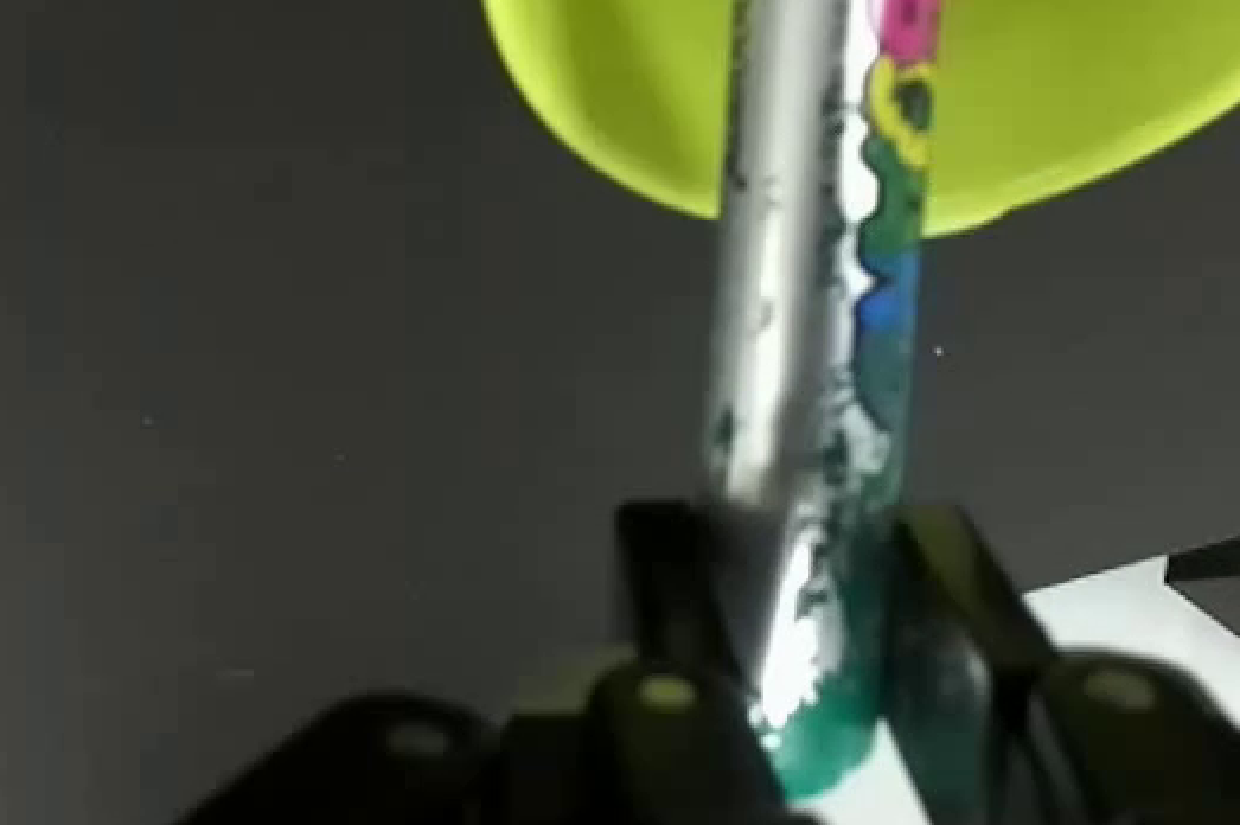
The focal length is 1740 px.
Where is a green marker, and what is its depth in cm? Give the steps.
Pixel: (802, 596)
Edges: (725, 166), (924, 180)
Apparent span = √((924 − 725)² + (180 − 166)²) = 199 px
Physical span ≈ 1.7 cm
Distance = focal length × physical span / apparent span = 1740 × 1.7 / 199 = 14.9 cm
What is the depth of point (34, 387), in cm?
35.4
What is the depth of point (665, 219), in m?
0.331
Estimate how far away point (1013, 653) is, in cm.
13.7
